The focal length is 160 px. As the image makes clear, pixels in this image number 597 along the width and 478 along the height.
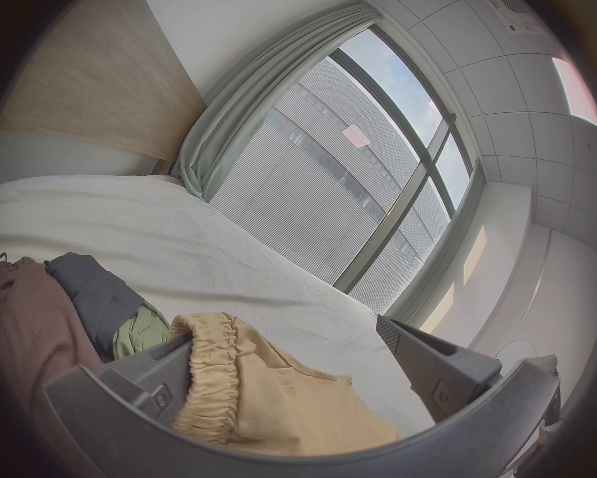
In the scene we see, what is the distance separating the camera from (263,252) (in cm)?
86.7

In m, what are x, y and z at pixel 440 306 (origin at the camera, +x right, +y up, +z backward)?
(1.680, -0.795, -1.434)

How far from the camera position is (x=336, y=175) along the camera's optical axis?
3.893 feet

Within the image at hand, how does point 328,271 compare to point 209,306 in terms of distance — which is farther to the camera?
point 328,271

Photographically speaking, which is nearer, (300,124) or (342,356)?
(342,356)

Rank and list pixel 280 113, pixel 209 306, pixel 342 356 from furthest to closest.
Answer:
pixel 280 113, pixel 342 356, pixel 209 306

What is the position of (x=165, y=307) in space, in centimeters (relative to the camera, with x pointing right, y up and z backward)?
(-22.9, -11.8, -21.6)

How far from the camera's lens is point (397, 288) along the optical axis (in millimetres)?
1577

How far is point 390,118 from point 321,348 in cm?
180.5

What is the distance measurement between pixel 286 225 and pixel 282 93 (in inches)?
35.63

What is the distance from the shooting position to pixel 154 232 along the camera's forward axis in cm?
34.0

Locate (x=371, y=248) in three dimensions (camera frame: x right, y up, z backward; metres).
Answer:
(0.659, -0.081, -1.377)

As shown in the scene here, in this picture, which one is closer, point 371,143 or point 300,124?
point 300,124

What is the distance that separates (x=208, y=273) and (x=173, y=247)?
0.117m

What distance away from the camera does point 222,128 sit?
73.6 centimetres

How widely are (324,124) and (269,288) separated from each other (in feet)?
3.868

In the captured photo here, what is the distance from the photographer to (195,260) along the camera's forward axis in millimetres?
390

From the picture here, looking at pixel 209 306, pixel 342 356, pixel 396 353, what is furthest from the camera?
pixel 342 356

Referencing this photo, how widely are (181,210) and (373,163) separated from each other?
1421 mm

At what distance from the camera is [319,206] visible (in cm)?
122.5

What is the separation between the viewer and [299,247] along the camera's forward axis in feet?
4.166

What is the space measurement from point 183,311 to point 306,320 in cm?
39.5

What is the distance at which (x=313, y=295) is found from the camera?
79.0cm
